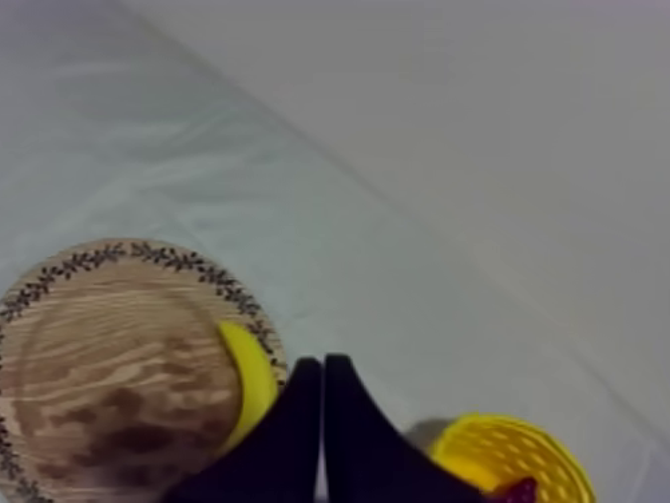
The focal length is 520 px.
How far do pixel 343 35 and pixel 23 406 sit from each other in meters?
0.501

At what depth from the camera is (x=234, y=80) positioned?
64.9cm

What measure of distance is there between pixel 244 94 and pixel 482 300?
15.35 inches

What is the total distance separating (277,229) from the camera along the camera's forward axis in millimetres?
553

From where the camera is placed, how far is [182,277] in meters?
0.492

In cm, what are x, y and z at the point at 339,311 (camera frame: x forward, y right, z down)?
(52.5, 0.4, 6.0)

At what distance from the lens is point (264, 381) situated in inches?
17.11

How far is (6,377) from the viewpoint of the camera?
39.7cm

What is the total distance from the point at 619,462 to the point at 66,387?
1.967ft

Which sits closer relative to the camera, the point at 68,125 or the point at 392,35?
the point at 392,35

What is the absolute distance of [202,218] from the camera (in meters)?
0.537

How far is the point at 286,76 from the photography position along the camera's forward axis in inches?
24.54

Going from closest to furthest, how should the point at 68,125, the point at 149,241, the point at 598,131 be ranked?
the point at 598,131, the point at 149,241, the point at 68,125

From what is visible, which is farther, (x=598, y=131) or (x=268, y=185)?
(x=268, y=185)

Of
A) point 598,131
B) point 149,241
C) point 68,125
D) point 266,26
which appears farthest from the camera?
point 266,26

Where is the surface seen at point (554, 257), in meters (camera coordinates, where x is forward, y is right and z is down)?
(0.536, 0.240, 0.006)

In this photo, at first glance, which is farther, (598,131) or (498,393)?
(498,393)

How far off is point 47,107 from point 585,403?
29.13 inches

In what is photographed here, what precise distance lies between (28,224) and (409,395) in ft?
1.414

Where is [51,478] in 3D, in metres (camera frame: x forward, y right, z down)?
(0.366, -0.243, 0.193)

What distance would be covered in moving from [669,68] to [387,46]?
0.949ft

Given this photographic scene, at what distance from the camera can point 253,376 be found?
1.435ft

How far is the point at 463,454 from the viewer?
0.465 m
